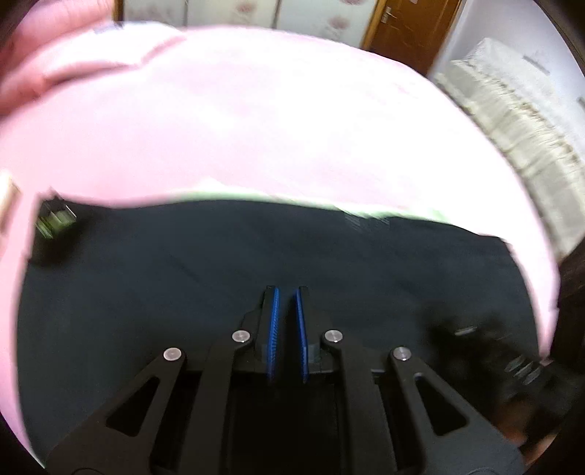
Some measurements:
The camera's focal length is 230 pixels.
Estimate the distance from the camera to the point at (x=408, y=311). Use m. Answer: approx. 0.137 m
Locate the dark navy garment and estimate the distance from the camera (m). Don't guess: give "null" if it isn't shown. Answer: (x=183, y=274), 0.128 m
